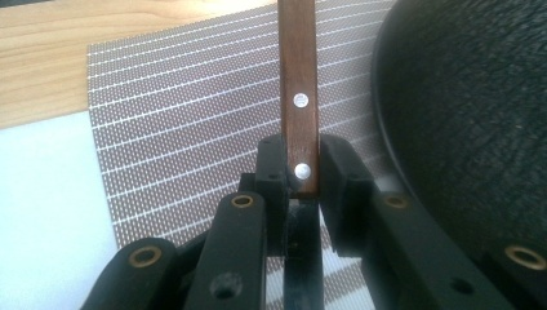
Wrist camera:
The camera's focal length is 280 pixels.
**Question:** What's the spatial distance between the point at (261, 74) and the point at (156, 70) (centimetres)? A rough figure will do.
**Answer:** around 6 centimetres

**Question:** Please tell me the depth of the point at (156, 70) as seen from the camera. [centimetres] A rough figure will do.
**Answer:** around 17 centimetres

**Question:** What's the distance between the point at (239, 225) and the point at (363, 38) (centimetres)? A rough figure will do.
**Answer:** around 17 centimetres

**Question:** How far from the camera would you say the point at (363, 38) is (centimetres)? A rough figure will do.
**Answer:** around 19 centimetres

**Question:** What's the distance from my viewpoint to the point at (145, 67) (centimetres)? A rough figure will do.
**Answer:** around 17 centimetres

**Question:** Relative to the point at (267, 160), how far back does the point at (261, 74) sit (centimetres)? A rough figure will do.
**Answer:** around 8 centimetres

